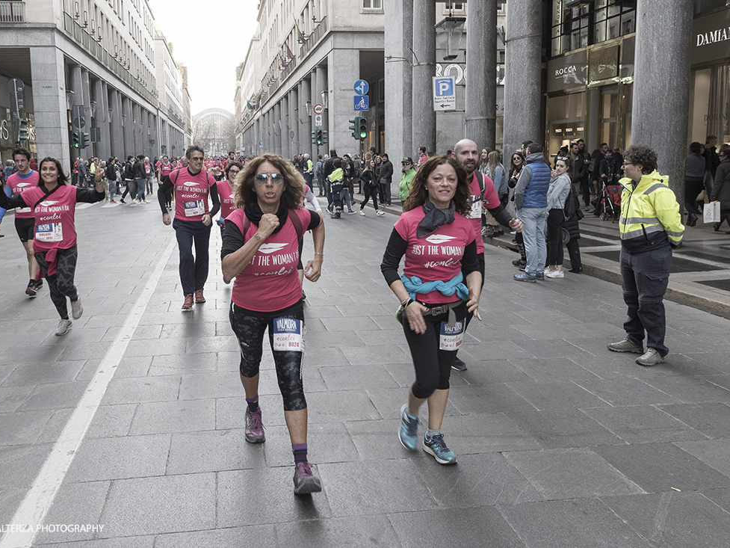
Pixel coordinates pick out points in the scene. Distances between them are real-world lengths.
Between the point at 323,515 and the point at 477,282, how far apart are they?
4.91 feet

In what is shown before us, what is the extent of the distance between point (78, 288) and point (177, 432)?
19.3ft

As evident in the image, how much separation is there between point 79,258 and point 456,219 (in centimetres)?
1041

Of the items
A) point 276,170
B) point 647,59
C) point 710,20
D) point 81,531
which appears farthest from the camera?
point 710,20

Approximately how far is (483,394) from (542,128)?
23251 mm

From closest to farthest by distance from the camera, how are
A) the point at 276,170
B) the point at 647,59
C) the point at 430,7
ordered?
the point at 276,170, the point at 647,59, the point at 430,7

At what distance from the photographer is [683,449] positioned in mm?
4190

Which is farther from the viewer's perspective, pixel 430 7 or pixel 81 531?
pixel 430 7

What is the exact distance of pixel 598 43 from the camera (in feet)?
76.1

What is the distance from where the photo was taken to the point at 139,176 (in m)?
29.7

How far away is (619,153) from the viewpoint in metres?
18.1

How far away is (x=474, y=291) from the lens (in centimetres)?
397

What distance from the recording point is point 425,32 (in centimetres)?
2388

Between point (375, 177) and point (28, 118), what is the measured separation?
3002 centimetres

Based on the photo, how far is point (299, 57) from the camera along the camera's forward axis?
164 feet

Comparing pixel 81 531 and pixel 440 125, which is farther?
pixel 440 125

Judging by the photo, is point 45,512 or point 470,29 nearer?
point 45,512

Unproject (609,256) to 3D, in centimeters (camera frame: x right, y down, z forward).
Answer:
(388, -28, 1156)

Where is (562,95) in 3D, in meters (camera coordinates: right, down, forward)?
(7.01, -6.35, 25.85)

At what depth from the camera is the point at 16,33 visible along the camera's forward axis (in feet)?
108

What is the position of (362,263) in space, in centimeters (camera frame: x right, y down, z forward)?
(-5, -17, 1203)

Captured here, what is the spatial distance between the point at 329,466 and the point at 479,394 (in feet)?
5.43

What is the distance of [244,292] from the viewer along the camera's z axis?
3.88m
